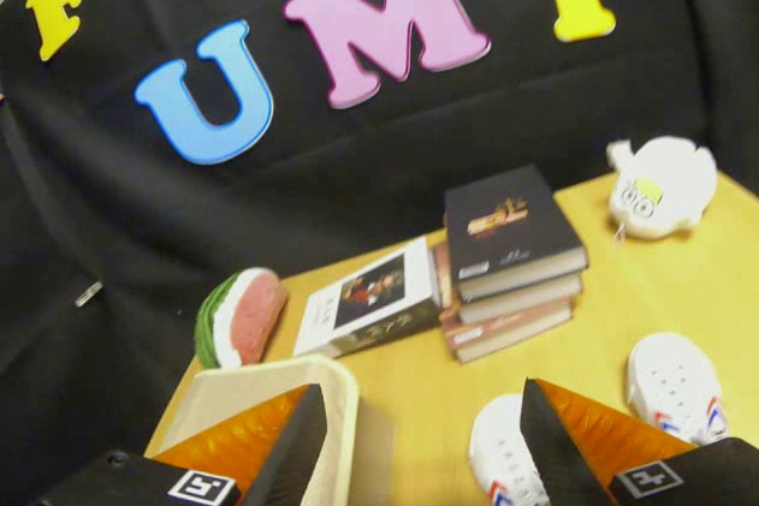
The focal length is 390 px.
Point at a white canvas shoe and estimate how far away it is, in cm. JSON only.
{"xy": [672, 381], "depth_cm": 30.0}
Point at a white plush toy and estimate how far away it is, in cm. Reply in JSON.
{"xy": [668, 174], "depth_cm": 52.3}
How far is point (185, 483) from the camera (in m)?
0.06
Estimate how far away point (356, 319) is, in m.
0.58
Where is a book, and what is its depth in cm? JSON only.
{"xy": [513, 237], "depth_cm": 52.0}
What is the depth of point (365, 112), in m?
0.80
